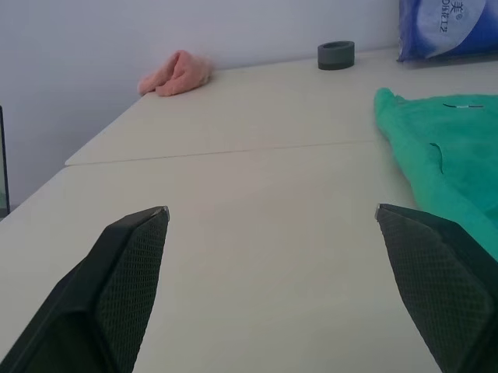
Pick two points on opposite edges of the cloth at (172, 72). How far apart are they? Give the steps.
Actual span ≈ 7.2 cm
Edge pixels: (168, 59), (180, 93)
Span in pixels = sqrt((180 - 168)^2 + (93 - 59)^2) = 36 px
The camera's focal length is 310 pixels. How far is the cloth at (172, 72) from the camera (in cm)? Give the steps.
Distance = focal length * actual span / span in pixels = 310 * 7.2 / 36 = 62.0 cm
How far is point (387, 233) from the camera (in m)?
0.096
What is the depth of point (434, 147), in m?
0.223
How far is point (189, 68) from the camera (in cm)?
57.7
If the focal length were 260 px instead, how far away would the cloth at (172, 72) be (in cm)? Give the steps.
Distance = focal length * actual span / span in pixels = 260 * 7.2 / 36 = 52.0 cm
